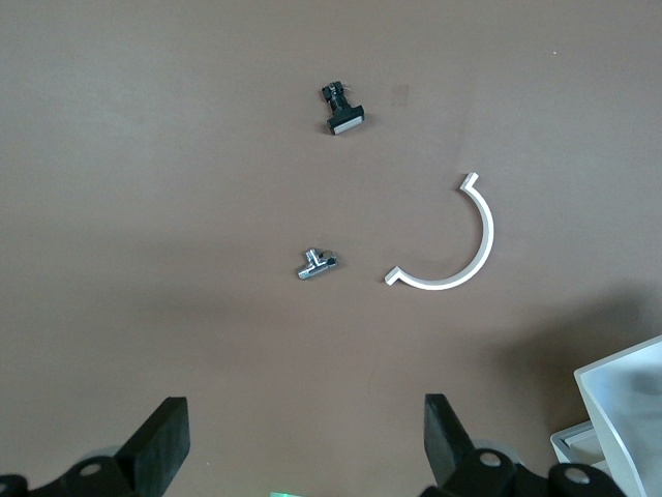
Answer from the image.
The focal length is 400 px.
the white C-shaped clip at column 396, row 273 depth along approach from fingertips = 411 mm.
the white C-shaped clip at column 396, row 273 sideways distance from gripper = Right 99 mm.
